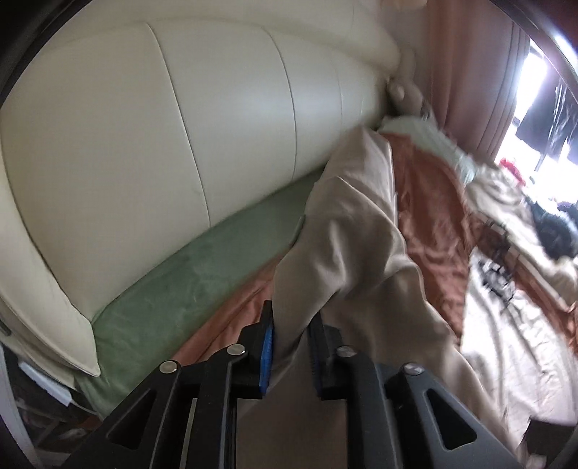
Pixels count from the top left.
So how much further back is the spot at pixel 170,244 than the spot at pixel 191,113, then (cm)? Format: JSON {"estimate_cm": 9.5}
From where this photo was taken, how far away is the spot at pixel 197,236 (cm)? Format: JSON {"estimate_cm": 37.7}
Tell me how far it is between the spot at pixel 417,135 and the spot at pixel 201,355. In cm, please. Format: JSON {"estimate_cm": 90.8}
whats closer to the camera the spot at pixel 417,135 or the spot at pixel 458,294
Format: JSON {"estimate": "spot at pixel 458,294"}
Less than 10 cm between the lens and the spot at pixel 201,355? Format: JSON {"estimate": false}
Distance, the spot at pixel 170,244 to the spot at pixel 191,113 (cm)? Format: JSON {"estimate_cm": 20.3}
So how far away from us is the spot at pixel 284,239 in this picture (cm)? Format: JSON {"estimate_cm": 46.1}
